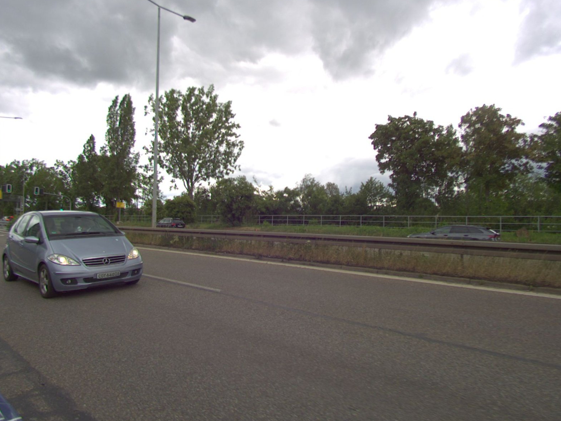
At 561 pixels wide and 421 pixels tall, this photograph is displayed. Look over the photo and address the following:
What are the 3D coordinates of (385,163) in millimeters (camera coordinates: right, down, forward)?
(9926, -4324, 34286)

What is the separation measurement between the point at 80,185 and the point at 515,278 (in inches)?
2691

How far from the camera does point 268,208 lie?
44970mm

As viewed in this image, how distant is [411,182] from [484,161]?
5.81 m

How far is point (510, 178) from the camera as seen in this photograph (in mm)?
28543

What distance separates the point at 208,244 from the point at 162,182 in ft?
121

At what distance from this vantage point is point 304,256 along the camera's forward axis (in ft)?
34.4

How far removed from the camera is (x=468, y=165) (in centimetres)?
3017

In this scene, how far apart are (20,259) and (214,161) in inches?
1791

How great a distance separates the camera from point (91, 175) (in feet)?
210

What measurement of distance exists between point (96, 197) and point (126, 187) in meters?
21.7

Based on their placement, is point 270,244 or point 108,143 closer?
point 270,244

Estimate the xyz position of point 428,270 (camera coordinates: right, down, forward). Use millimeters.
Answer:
(3348, 1318, 8264)

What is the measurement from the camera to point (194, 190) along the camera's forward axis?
63230 millimetres

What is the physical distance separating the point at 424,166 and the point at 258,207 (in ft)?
65.1

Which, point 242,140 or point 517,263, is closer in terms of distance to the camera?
point 517,263

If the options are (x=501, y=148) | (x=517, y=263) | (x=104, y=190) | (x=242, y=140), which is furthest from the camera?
(x=104, y=190)

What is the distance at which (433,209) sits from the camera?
1449 inches

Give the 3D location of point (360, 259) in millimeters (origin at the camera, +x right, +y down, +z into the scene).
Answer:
(2078, 1251, 9424)

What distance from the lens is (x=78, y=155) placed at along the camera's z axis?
6335cm

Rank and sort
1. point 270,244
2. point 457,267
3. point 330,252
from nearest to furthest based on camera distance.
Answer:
point 457,267, point 330,252, point 270,244

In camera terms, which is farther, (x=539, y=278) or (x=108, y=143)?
(x=108, y=143)

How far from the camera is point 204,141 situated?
5504 centimetres
